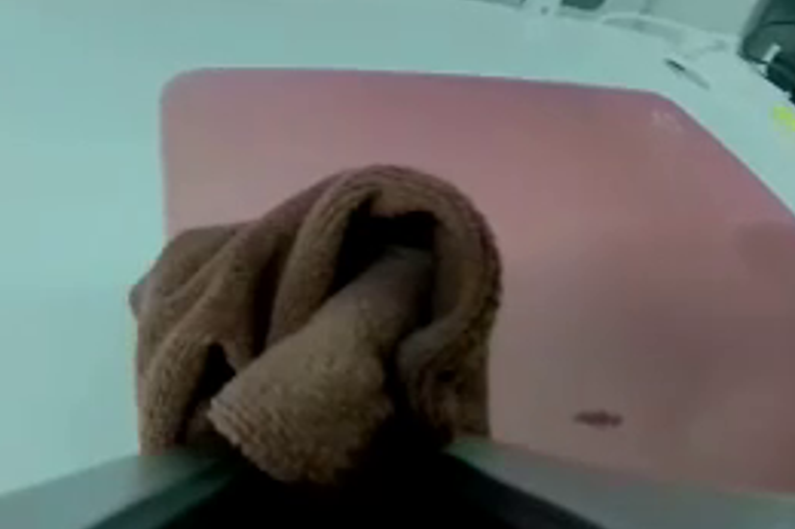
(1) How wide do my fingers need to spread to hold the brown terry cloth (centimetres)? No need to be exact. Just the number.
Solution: 5
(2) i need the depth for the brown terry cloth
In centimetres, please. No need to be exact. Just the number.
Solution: 8
